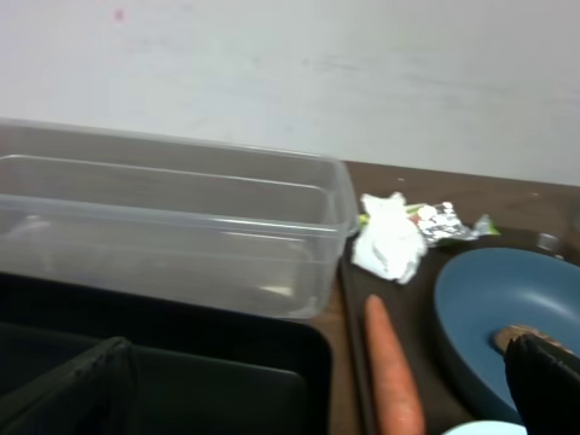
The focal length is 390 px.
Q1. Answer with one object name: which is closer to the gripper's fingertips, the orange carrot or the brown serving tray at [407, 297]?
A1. orange carrot

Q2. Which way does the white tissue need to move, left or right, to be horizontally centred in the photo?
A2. left

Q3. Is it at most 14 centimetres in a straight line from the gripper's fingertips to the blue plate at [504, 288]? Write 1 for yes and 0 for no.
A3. 0

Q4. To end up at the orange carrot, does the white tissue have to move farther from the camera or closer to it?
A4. closer

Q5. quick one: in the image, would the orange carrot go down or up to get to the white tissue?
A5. up

